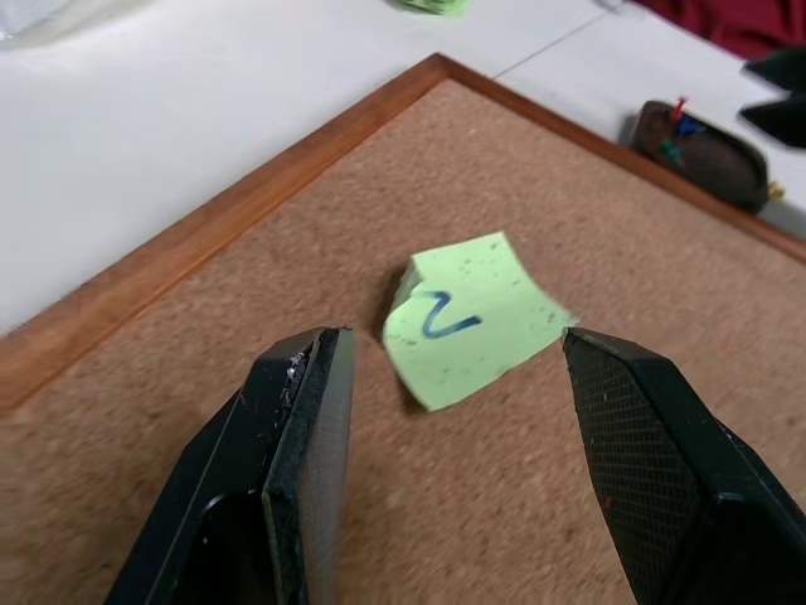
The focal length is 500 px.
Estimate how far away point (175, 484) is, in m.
0.06
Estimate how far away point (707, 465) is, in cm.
6.0
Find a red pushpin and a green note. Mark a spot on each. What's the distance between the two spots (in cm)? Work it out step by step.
Red pushpin: pixel (675, 116), depth ≈ 31.8 cm
Green note: pixel (469, 318), depth ≈ 17.6 cm
Offset in the image plane ≈ 20.0 cm
Depth offset = 31.8 - 17.6 = 14.2 cm
Straight-line distance = √(offset in the image plane² + depth offset²) = √(20.0² + 14.2²) = 24.5 cm
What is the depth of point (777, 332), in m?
0.21
